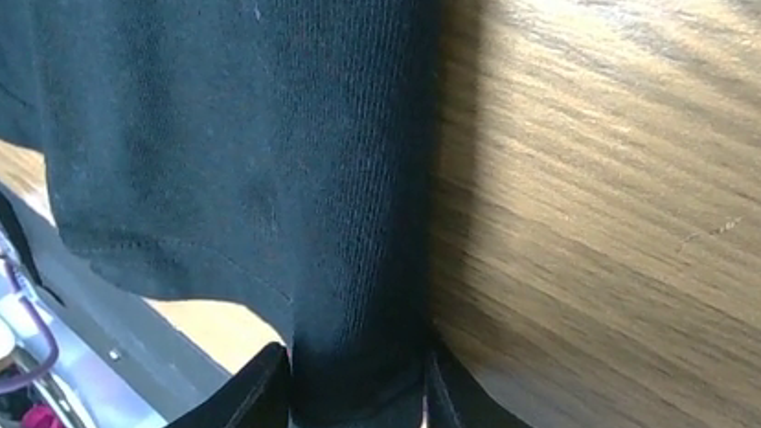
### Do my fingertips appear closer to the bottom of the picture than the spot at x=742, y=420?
no

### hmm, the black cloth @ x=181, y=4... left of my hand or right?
left

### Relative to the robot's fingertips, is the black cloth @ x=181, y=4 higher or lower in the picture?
higher

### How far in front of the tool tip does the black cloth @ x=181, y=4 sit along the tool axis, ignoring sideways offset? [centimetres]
4.1 cm

